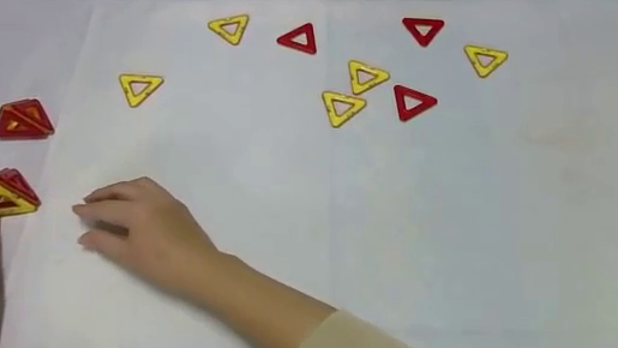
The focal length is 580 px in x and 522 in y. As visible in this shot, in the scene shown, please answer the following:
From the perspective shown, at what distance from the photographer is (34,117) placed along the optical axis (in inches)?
21.96

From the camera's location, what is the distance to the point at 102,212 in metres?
0.501

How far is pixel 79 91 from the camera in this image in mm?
589

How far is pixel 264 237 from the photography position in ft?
1.698

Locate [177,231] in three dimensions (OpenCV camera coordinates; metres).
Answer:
(-0.104, 0.049, 0.477)

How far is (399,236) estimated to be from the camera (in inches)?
20.27

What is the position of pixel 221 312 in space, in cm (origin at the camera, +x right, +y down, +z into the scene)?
(-6.8, 11.6, 48.0)

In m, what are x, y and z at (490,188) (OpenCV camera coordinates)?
(0.162, 0.013, 0.533)

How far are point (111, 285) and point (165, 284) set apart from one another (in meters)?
0.048

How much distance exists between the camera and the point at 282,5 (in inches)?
25.11

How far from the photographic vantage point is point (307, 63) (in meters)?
0.606

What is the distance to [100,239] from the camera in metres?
0.497

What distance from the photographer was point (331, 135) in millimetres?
567
